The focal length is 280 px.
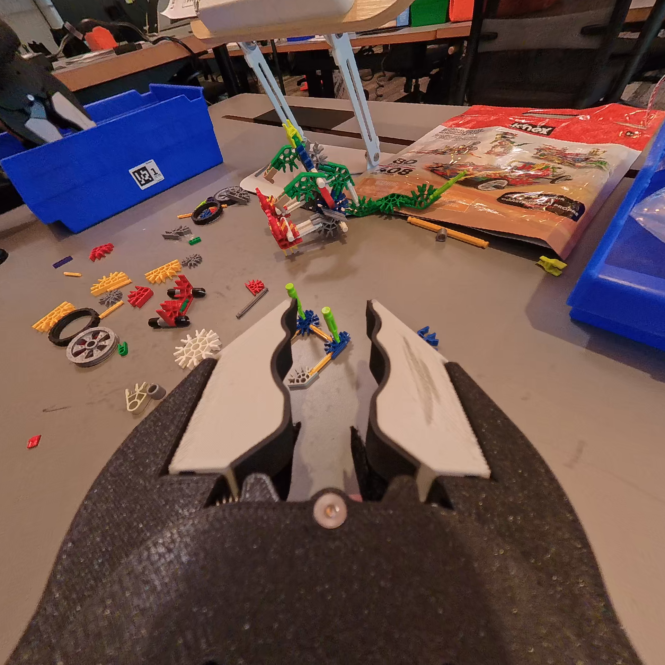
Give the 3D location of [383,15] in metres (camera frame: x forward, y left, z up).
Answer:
(0.204, -0.037, 0.231)

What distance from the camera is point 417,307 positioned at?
229mm

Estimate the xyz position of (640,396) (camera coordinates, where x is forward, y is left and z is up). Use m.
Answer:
(0.161, -0.178, -0.037)

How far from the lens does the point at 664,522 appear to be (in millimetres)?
127

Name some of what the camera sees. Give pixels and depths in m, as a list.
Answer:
- grey connector (302, 378): 0.199 m
- red printed bag (504, 169): 0.325 m
- white snowflake connector (197, 347): 0.235 m
- grey wheel (91, 345): 0.252 m
- bin (108, 162): 0.393 m

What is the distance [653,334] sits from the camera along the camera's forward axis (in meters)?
0.165

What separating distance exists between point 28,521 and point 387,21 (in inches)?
16.35

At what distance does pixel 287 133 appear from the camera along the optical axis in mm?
236

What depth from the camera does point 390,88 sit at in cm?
250.5

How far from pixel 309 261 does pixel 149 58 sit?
2.710 ft

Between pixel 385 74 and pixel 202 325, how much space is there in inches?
135.05

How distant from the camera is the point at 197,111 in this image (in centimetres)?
43.5

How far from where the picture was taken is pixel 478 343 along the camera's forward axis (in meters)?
0.199

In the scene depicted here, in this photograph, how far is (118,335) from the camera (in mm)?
263

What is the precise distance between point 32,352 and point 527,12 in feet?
5.111

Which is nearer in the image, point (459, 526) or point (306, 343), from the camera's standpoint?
point (459, 526)

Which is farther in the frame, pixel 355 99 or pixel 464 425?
pixel 355 99

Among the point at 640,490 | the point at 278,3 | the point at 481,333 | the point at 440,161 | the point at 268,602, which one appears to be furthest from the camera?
the point at 440,161
